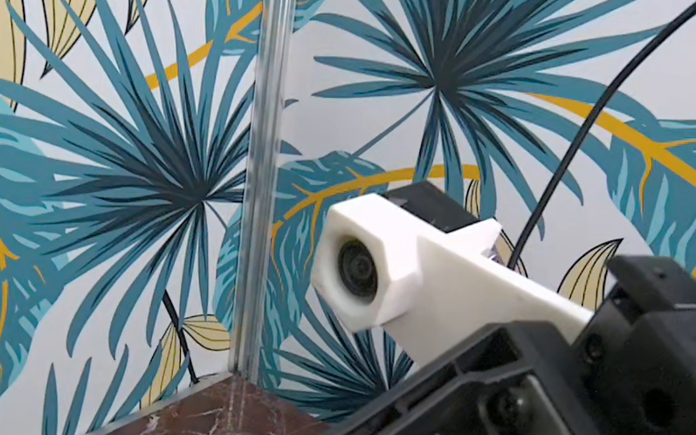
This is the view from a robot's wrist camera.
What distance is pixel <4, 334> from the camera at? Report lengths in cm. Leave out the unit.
61.2
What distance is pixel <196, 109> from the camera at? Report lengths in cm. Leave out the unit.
80.8
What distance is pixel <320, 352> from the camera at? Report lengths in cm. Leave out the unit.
91.4
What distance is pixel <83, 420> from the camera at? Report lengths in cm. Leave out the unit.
72.7
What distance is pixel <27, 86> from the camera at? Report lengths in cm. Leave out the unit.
59.7
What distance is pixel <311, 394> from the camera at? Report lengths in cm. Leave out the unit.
93.1
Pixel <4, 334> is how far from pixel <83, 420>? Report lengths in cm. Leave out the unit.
17.8
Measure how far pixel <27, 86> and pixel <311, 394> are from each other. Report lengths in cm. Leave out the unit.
58.5
